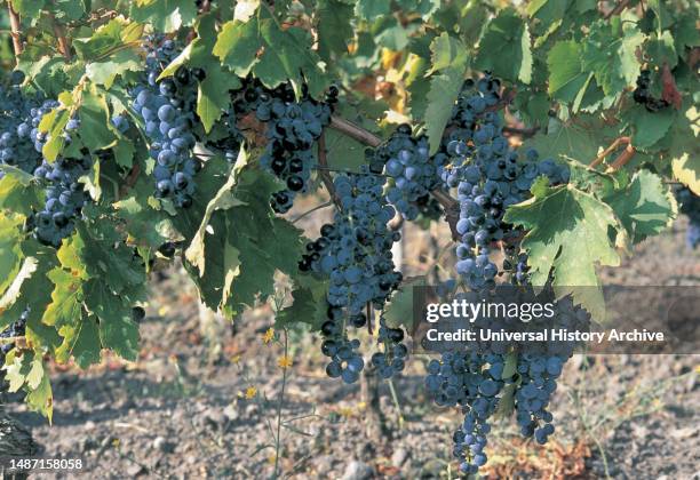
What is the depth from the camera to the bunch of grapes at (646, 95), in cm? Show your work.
Opposite edges: (641, 71), (664, 109)
True span across the view ≈ 14.8 cm
Span in the image = √((664 − 641)² + (109 − 71)²) = 44 px
Focal length ≈ 920 px
Distance = focal length × true span / span in the image = 920 × 14.8 / 44 = 309.5 cm
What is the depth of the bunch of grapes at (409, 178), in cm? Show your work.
Opposite edges: (399, 125), (435, 217)
True span across the view ≈ 31.7 cm
Span in the image = √((435 − 399)² + (217 − 125)²) = 99 px
Distance = focal length × true span / span in the image = 920 × 31.7 / 99 = 294.6 cm
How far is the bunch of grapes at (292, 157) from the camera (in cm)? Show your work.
Opposite edges: (329, 89), (288, 211)
True span across the view ≈ 39.5 cm
Span in the image = √((329 − 288)² + (211 − 89)²) = 129 px
Distance = focal length × true span / span in the image = 920 × 39.5 / 129 = 281.7 cm
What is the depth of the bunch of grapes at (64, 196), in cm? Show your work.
Opposite edges: (64, 157), (55, 247)
True span across the view ≈ 27.1 cm
Span in the image = √((64 − 55)² + (247 − 157)²) = 90 px
Distance = focal length × true span / span in the image = 920 × 27.1 / 90 = 277.0 cm
